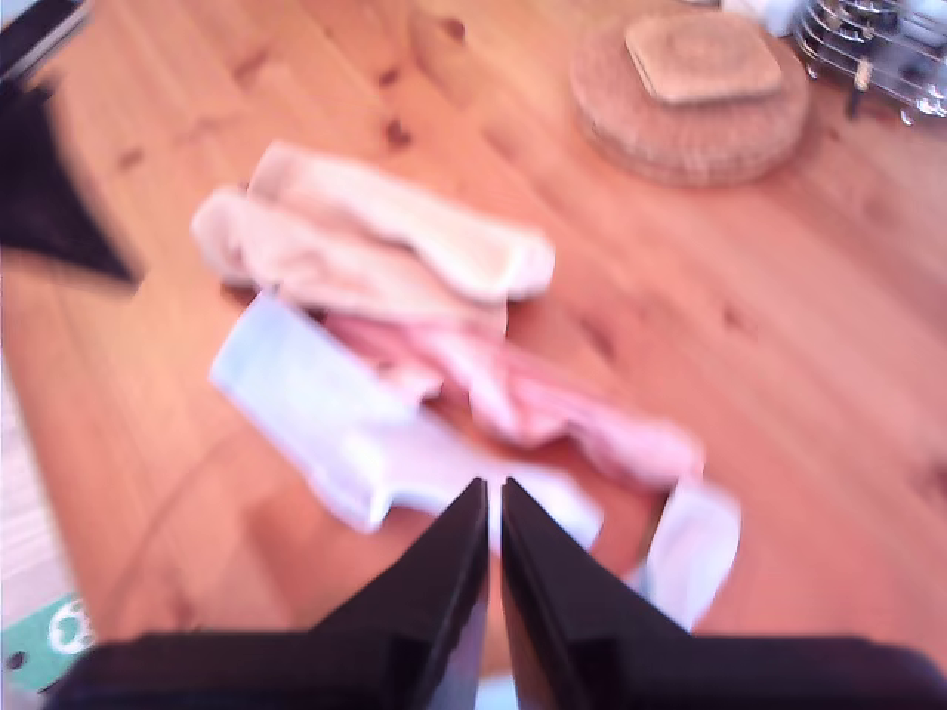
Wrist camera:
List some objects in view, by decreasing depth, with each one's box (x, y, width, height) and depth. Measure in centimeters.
metal wire basket: [795, 0, 152, 126], 52.7 cm
square cork coaster: [624, 12, 159, 93], 50.4 cm
round cork trivet: [571, 22, 238, 164], 48.5 cm
beige sock: [249, 142, 306, 161], 40.9 cm
green patterned object: [1, 595, 92, 97], 32.8 cm

